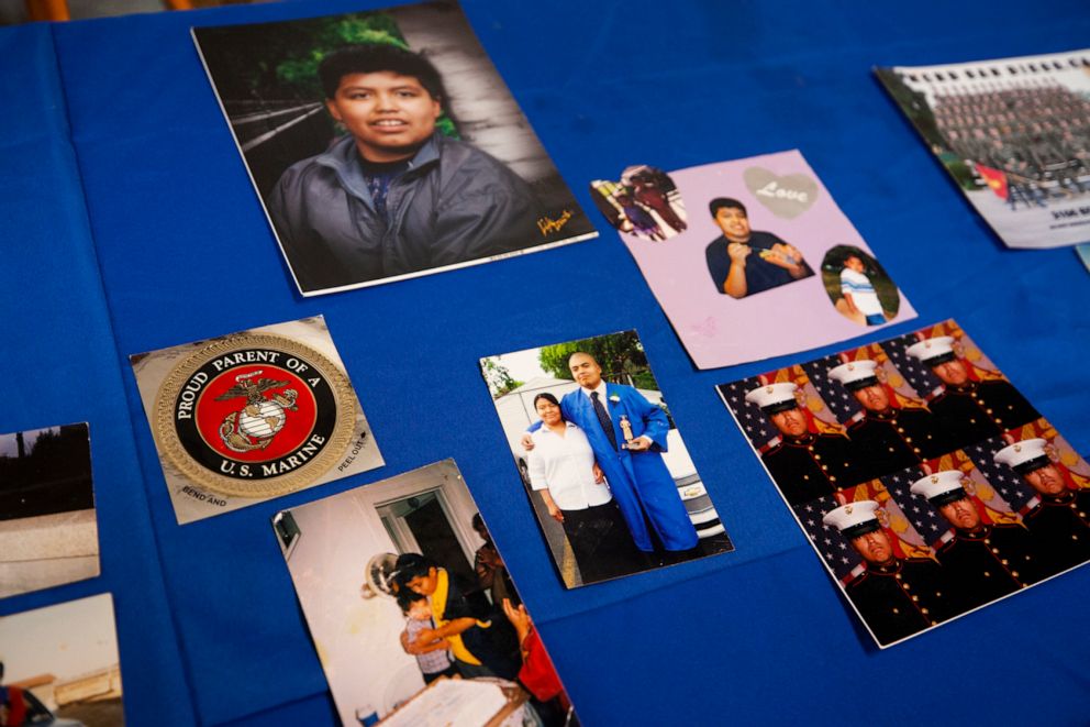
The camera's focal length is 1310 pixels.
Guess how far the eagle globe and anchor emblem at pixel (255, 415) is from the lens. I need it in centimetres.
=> 74.4 centimetres
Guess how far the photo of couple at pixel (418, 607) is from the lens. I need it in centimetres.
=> 70.7 centimetres
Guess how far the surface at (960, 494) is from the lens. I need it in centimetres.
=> 82.1 centimetres
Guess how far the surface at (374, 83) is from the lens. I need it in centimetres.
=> 90.2 centimetres
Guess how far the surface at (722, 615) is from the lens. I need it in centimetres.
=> 75.2 centimetres
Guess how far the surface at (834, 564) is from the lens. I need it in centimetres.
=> 77.7 centimetres
